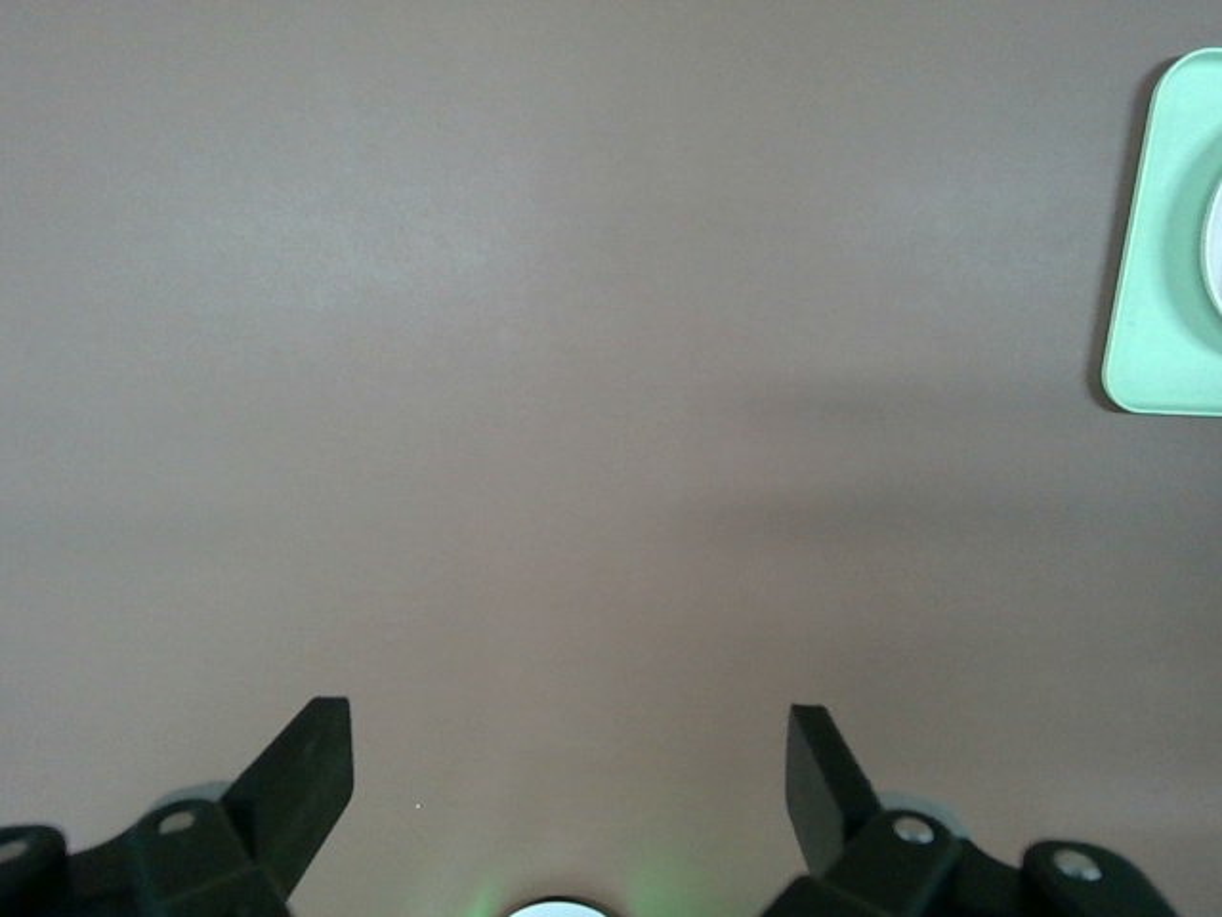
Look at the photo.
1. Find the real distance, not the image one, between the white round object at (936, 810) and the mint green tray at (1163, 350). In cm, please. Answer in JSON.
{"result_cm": 43.8}
